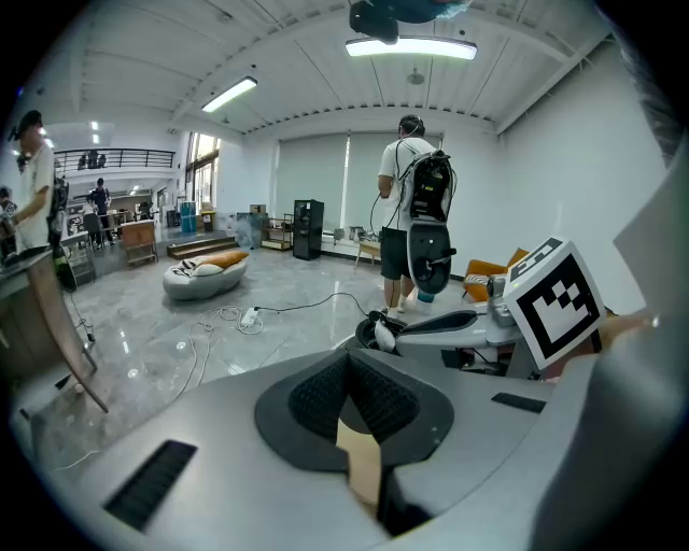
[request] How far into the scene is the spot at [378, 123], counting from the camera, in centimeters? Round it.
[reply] I'd estimate 232 centimeters.
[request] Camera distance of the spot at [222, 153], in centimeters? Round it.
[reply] Looks like 343 centimeters.
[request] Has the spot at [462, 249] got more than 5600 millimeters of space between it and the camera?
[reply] no
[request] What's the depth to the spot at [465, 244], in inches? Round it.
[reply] It's about 96 inches away.
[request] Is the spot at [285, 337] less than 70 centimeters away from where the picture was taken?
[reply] no
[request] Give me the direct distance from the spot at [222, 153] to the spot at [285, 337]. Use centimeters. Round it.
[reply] Around 555 centimeters, point to point.
